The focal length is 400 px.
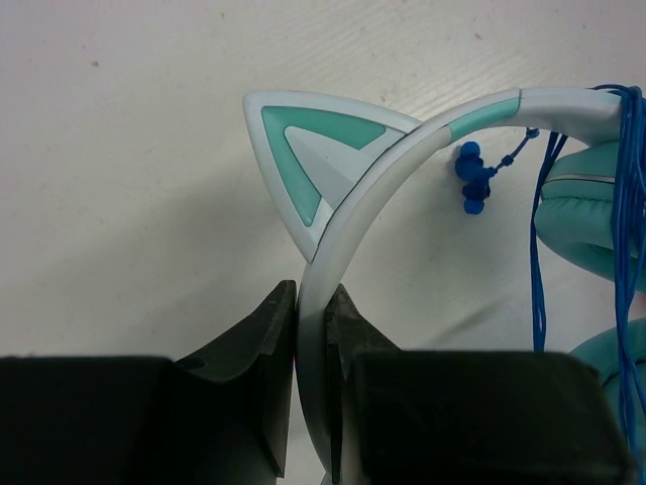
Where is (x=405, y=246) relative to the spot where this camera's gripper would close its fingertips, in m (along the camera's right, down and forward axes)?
(0.055, -0.018, 0.095)

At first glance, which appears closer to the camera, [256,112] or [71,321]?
[256,112]

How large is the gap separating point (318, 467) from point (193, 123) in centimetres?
23.1

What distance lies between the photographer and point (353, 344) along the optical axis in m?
0.088

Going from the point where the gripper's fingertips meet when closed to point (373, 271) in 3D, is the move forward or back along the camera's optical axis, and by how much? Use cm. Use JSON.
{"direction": "forward", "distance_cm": 9.5}

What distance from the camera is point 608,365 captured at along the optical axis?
0.156 m

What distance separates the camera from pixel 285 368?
0.362 ft

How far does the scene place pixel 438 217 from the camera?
24.3 cm

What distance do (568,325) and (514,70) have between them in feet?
0.546

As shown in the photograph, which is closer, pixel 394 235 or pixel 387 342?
pixel 387 342

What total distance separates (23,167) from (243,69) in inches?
5.45

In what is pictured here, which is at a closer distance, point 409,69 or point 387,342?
point 387,342

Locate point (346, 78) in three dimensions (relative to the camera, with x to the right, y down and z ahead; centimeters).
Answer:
(1.2, -9.9, 22.9)

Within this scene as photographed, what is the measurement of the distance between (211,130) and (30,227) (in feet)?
0.395

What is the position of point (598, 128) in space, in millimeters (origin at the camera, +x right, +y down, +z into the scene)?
(85, -37, 122)

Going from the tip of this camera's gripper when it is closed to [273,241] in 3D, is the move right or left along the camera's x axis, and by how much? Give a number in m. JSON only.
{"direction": "left", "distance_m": 0.026}

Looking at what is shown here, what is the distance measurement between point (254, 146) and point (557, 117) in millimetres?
94

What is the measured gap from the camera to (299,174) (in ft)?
0.383

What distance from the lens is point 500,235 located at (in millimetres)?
247

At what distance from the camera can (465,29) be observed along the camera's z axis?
0.230 meters

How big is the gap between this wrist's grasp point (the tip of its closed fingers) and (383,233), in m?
0.104

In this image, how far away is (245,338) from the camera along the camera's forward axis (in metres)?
0.092

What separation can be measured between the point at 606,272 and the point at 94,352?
266 mm

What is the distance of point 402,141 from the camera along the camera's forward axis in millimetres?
117

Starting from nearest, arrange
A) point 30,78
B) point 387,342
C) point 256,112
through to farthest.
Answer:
point 387,342 → point 256,112 → point 30,78

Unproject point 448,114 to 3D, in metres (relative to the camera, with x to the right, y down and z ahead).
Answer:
(0.037, -0.040, 0.117)

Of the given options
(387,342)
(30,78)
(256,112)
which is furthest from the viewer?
(30,78)
